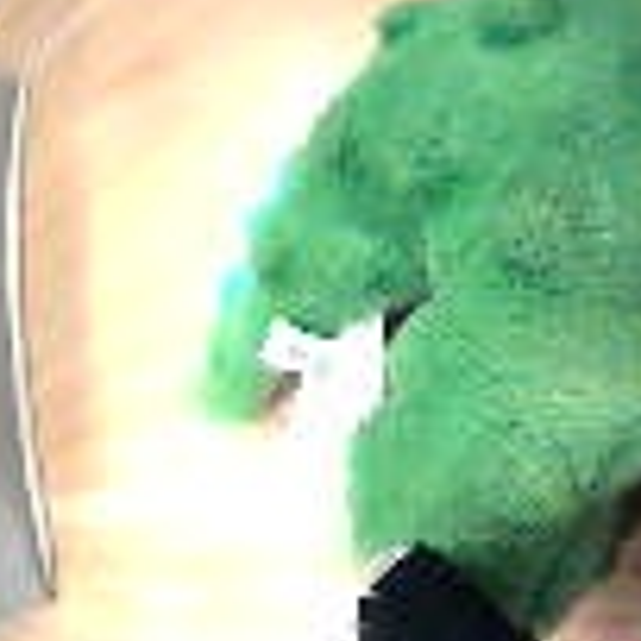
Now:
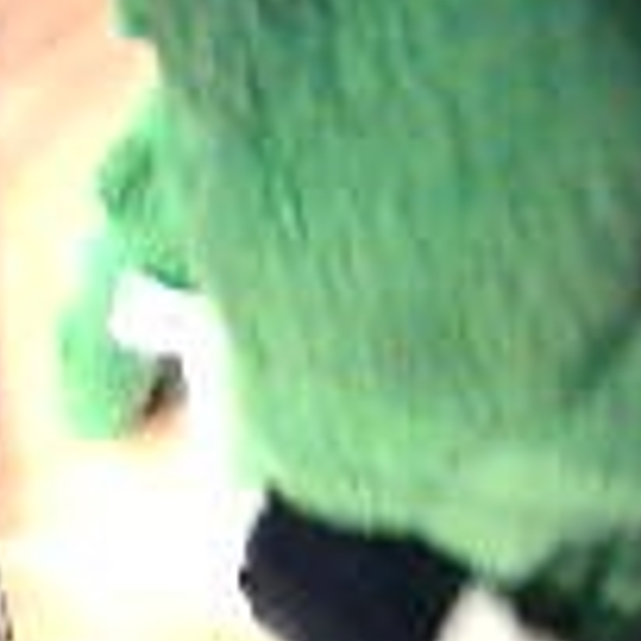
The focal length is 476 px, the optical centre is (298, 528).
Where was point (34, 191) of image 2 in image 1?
[133, 196]
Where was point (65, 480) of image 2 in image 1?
[148, 441]
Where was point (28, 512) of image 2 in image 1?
[100, 474]
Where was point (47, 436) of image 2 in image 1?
[132, 404]
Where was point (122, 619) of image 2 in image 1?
[192, 558]
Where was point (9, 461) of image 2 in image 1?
[83, 427]
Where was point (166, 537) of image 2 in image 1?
[249, 482]
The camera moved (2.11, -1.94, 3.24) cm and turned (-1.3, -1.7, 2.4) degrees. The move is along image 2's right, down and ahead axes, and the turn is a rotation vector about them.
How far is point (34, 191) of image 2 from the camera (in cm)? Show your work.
Same point in image 1: (133, 196)
Lens distortion: too large to triangulate
Depth by eye: about 12.1 cm
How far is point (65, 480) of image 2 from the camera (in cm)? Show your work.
Same point in image 1: (148, 441)
Lens distortion: too large to triangulate
Depth by eye: about 14.2 cm
